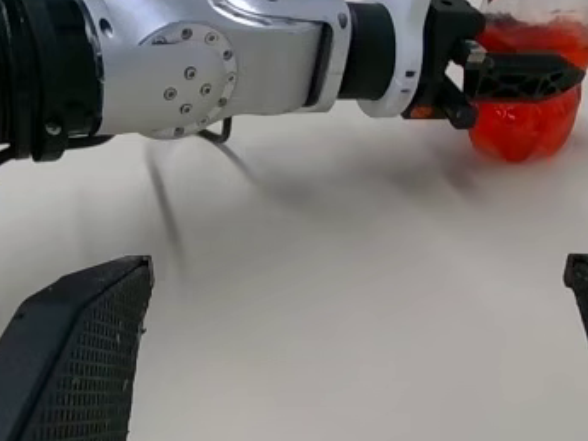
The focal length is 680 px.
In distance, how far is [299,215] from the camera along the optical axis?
0.36m

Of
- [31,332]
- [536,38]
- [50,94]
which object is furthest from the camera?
[536,38]

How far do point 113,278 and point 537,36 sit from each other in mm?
316

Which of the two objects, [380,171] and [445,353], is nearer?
[445,353]

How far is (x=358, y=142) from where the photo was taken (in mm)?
418

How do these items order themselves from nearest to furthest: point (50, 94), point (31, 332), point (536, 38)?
point (31, 332)
point (50, 94)
point (536, 38)

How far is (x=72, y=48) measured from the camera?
0.832 ft

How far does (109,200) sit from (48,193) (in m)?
0.04

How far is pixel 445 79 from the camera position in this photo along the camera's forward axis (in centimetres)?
33.8

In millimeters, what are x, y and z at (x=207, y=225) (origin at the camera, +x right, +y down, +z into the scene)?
(-46, 3, 361)

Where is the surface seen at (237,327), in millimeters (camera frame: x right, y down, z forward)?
(-25, 49, 306)

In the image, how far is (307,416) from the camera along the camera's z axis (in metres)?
0.27

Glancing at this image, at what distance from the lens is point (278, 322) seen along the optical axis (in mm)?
308

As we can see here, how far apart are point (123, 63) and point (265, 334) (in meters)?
0.13

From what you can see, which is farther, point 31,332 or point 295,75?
point 295,75

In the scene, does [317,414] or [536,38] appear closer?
[317,414]

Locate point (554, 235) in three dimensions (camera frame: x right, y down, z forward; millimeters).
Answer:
(135, 8, 347)

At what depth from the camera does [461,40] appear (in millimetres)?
323

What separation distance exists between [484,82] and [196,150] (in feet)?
0.58

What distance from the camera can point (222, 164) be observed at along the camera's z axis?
1.325 ft

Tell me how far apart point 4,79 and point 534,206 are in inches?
10.65

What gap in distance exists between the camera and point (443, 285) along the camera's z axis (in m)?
0.32

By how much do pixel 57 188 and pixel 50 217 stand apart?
0.088ft
